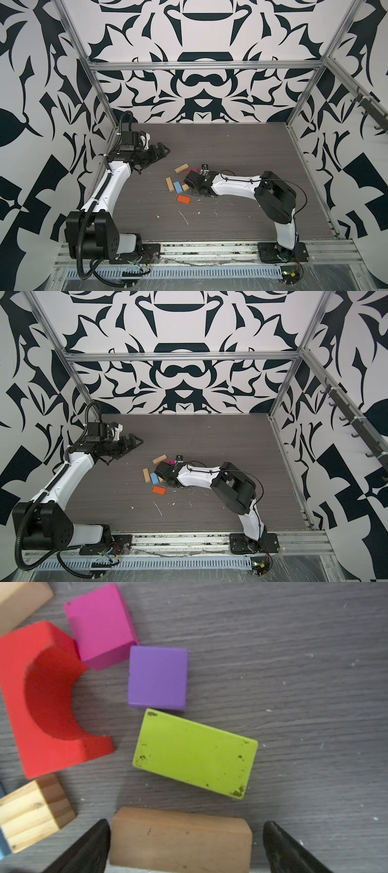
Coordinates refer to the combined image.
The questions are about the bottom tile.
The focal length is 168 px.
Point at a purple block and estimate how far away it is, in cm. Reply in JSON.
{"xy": [157, 677], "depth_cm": 8.5}
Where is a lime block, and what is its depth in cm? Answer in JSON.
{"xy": [195, 753], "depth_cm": 8.6}
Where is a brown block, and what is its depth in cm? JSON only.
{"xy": [180, 843], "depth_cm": 8.7}
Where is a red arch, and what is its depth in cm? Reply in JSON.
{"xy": [43, 706], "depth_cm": 8.2}
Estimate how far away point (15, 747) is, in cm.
10.5
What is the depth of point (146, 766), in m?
0.087
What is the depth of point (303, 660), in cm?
9.7
